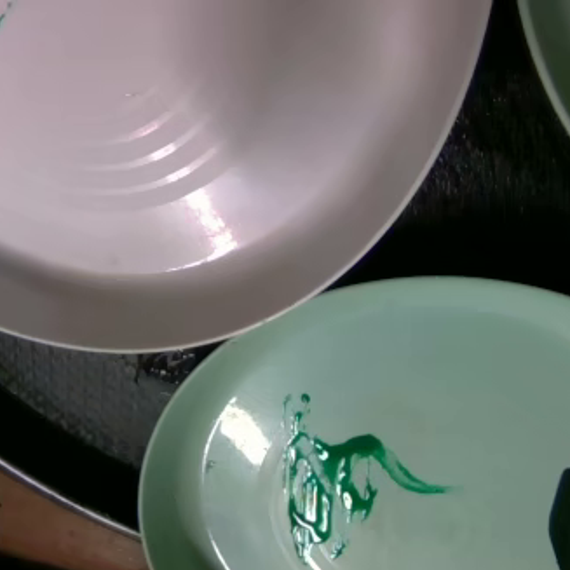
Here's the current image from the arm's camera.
> My fingers need to get to the white plate at pixel column 173, row 157. Left or right, up or down, forward or back, by how much each?
Travel 1 inch to the left, 2 inches up and 3 inches forward.
> how far in front of the tool tip is the round black tray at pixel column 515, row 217, along the approach
3 inches more.
> For alignment with the round black tray, is a left correction of the hand required? Return a boolean.
false
